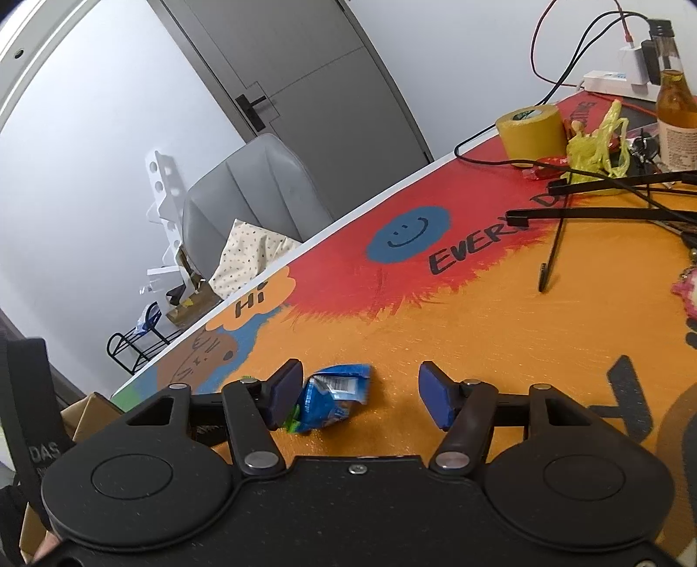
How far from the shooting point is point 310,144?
5.515ft

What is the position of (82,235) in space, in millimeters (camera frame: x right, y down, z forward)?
(-1784, -342, 1526)

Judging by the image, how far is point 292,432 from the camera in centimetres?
20.4

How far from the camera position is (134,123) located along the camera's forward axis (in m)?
1.339

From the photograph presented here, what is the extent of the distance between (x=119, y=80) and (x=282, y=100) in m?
1.016

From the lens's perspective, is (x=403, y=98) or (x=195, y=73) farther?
(x=403, y=98)

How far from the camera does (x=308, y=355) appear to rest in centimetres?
27.2

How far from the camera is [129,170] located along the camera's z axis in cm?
145.8

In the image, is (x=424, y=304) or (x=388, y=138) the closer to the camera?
(x=424, y=304)

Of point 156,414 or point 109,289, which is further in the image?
point 109,289

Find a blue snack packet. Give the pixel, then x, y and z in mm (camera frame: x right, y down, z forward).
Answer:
(336, 397), at (-13, 65, 188)

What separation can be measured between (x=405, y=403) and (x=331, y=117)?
176.8 cm

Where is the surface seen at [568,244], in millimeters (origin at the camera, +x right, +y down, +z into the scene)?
(157, -32, 205)

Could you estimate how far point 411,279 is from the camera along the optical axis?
0.906 feet

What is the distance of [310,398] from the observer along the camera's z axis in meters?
0.194

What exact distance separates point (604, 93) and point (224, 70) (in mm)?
1720

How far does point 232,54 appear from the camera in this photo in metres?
1.312

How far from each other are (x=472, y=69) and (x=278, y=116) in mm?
1085
